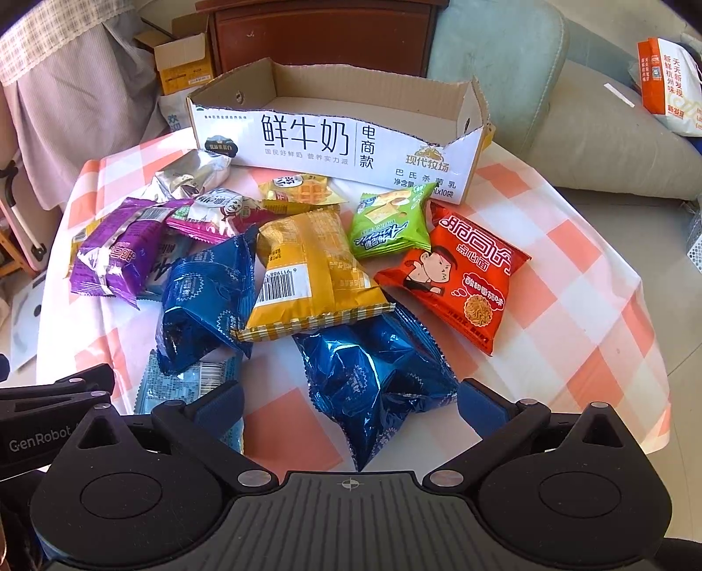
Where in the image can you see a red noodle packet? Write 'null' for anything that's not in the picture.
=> (461, 272)
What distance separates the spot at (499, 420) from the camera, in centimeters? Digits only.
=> 9.2
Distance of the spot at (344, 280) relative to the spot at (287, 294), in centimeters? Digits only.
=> 3.3
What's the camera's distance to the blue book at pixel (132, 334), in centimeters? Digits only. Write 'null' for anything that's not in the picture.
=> null
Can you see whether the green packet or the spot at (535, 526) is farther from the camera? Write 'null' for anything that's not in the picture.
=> green packet
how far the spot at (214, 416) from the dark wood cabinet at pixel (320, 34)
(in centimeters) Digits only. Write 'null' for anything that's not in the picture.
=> 66.6
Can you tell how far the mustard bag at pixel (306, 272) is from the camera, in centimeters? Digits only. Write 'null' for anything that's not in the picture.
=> 17.3
